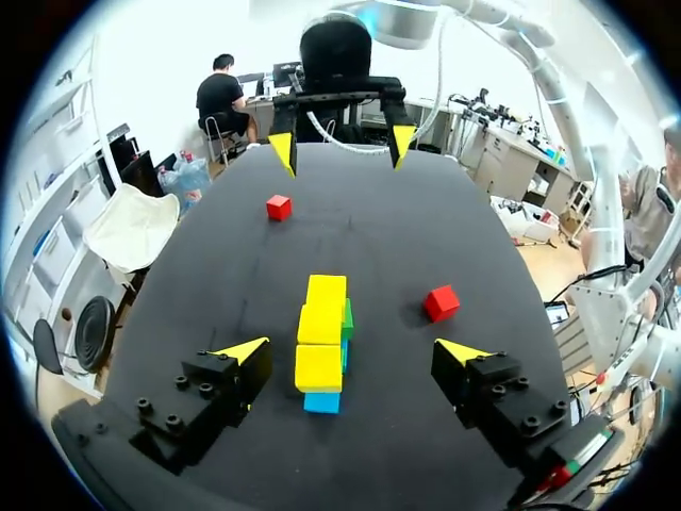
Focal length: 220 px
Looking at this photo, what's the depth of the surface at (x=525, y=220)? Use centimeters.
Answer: ~146.1 centimeters
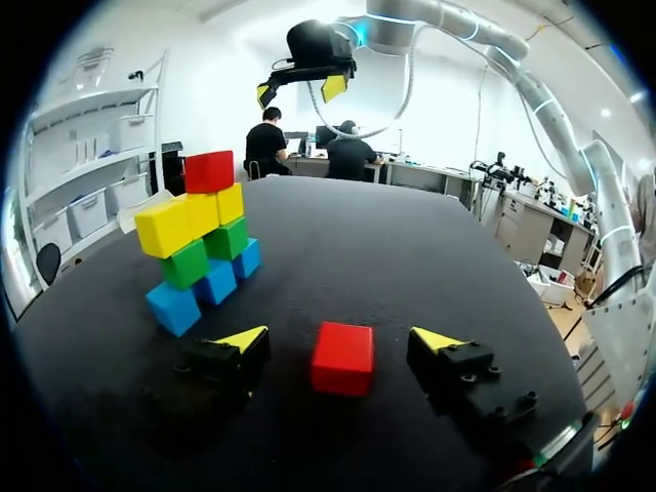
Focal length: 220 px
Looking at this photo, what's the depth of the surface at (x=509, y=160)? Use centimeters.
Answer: ~198.0 centimeters
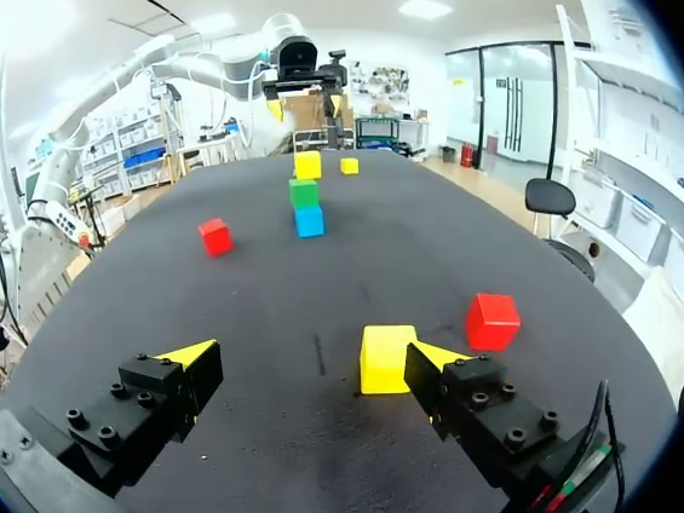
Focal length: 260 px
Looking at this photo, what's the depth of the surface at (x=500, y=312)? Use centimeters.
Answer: ~14.8 centimeters
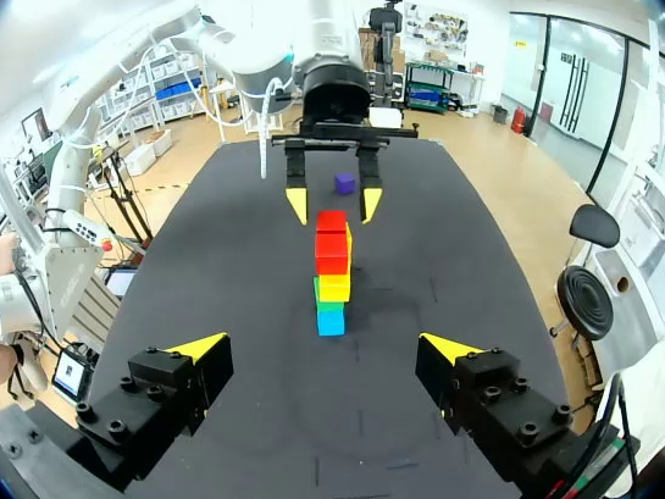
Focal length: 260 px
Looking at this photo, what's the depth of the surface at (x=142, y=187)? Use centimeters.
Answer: ~205.7 centimeters
